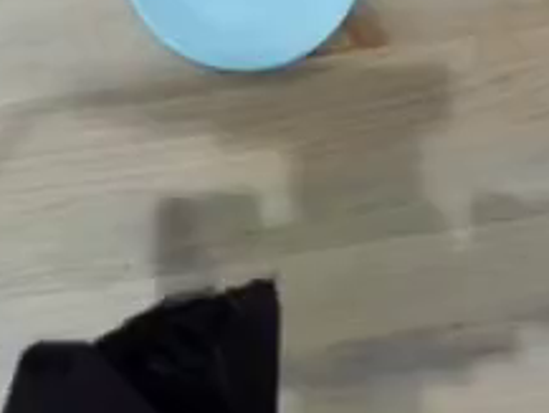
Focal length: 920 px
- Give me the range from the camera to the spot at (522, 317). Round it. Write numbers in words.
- forty-five centimetres
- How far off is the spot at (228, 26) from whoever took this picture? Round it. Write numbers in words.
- forty-three centimetres
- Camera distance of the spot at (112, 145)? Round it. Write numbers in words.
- forty-four centimetres
